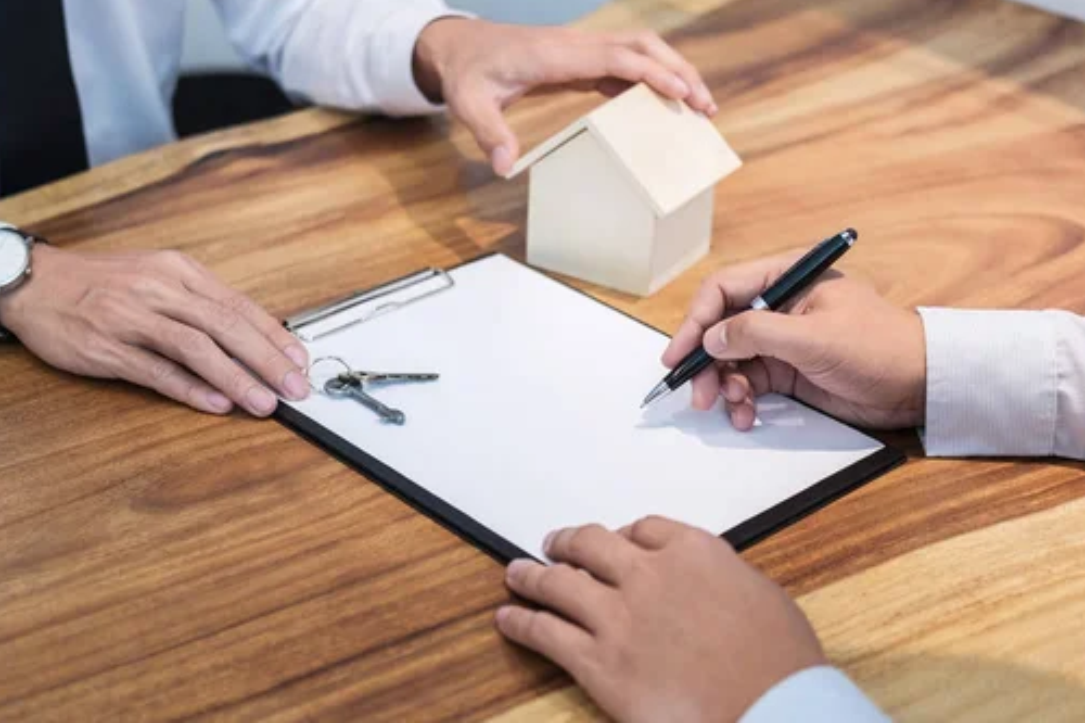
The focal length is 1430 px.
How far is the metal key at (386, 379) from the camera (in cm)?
100.5
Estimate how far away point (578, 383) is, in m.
0.898
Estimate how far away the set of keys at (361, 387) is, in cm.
100.2
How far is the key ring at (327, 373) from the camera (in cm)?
101.8
